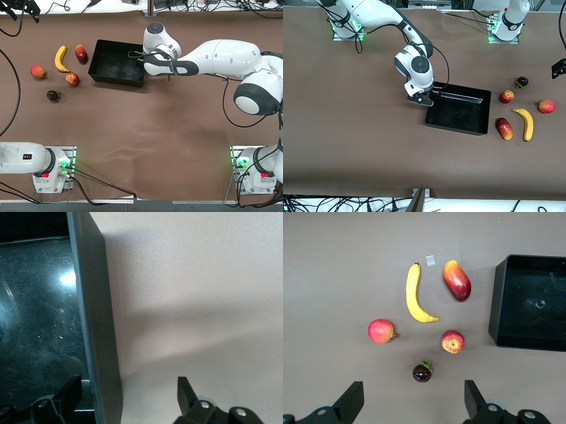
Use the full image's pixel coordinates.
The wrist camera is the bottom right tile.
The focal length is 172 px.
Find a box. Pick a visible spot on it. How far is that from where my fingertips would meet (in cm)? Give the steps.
Where the fingertips would meet: at (415, 384), depth ≈ 16.4 cm
Box: at (497, 299), depth ≈ 47.8 cm
Forward = object depth - fingertip depth = 47.8 - 16.4 = 31.4 cm
Right of the fingertips ≈ 21.0 cm
Down from the fingertips ≈ -11.8 cm
Straight-line distance = √(forward² + right² + down²) = √(31.4² + 21.0² + (-11.8)²) = 39.6 cm
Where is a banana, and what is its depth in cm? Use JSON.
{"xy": [413, 298], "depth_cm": 52.7}
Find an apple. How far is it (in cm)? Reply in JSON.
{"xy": [453, 342], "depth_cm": 50.8}
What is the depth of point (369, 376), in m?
0.61
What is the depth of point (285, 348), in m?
0.61
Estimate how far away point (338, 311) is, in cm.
57.4
